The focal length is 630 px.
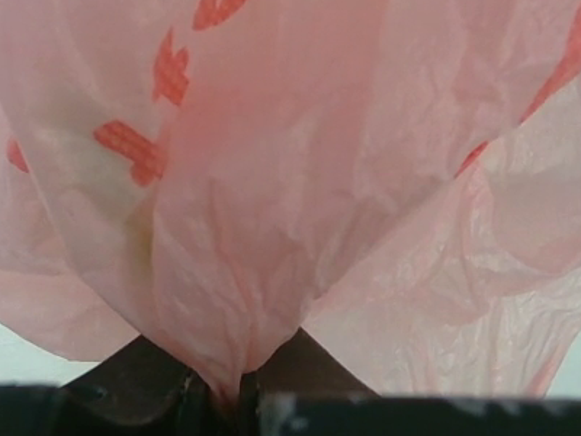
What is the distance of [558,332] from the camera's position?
0.978ft

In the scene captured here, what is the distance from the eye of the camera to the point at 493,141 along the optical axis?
0.26 metres

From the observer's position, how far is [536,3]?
246mm

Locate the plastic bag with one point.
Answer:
(334,140)

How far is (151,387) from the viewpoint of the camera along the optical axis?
7.7cm

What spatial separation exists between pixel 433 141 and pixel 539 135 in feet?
0.18

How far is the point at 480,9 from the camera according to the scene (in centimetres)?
23.7

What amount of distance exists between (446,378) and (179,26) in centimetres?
19.2

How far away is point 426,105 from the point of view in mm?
235

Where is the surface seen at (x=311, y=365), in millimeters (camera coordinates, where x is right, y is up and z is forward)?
(3, -20, 86)

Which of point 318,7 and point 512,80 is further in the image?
point 512,80

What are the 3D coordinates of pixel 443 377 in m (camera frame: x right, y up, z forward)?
(0.069, -0.071, 0.287)

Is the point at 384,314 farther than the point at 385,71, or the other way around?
the point at 384,314

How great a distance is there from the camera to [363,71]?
0.724 ft

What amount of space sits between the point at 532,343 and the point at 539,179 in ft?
0.26

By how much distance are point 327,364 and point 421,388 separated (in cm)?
21.3

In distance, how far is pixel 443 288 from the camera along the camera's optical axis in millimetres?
274

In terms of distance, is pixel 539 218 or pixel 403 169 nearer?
pixel 403 169
